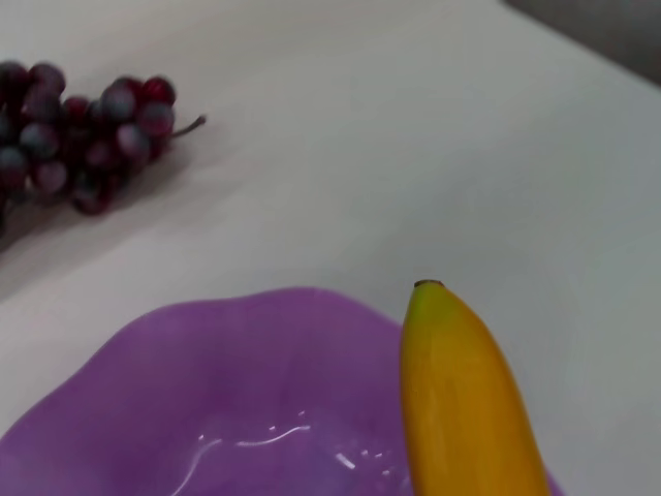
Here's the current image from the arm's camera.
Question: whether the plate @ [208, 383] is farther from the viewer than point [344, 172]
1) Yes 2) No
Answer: 2

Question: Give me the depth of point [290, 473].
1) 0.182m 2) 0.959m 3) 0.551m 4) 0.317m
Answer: 4

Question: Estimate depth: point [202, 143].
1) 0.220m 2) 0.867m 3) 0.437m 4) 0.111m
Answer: 3

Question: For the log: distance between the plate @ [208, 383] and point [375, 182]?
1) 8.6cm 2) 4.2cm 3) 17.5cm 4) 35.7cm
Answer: 3

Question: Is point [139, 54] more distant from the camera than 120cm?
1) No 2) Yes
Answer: 1

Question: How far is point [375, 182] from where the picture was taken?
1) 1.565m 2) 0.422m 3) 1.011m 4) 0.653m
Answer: 2

